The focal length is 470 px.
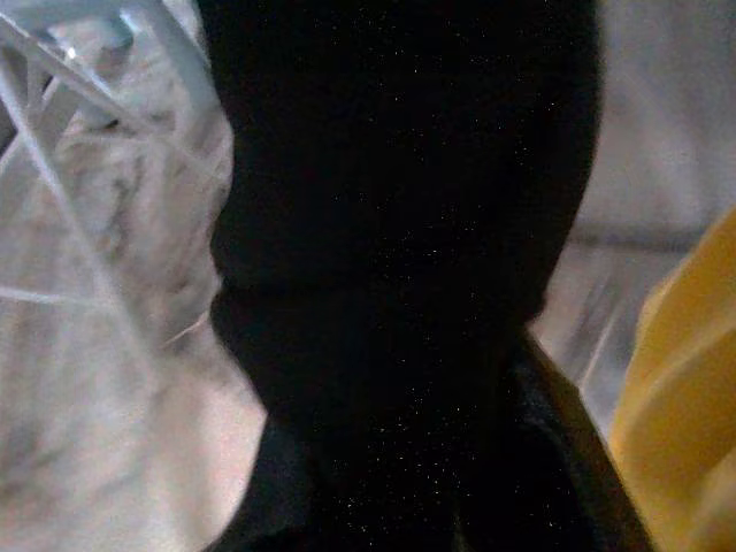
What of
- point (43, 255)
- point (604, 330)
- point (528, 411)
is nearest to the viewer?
point (528, 411)

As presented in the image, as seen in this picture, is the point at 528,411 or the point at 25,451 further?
the point at 25,451

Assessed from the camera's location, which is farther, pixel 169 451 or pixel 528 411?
pixel 169 451

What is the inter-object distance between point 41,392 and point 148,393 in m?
0.206

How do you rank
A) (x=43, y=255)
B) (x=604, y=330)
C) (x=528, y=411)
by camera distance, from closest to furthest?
1. (x=528, y=411)
2. (x=604, y=330)
3. (x=43, y=255)

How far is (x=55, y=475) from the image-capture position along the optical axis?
78.6 centimetres

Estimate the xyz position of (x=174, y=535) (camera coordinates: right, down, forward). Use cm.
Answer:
(-29.8, 40.9, 72.3)

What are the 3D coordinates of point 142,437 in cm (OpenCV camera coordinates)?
(-37.8, 27.9, 78.5)

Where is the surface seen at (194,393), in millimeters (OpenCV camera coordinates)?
(-293, 209, 796)

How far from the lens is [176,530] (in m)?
0.725

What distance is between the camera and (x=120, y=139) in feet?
3.342

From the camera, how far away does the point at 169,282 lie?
877mm

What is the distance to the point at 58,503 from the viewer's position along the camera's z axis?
0.771 meters

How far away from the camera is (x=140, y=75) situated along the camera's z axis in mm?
1075

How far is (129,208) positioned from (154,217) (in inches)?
2.57

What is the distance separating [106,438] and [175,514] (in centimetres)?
18.3

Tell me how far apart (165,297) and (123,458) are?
0.920 feet

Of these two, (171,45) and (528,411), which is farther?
(171,45)

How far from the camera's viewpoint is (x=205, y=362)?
81.2 centimetres

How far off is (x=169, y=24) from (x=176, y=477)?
0.813 m

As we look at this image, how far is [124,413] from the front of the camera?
31.59 inches

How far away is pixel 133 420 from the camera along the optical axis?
796 millimetres

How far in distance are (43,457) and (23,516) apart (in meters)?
0.091
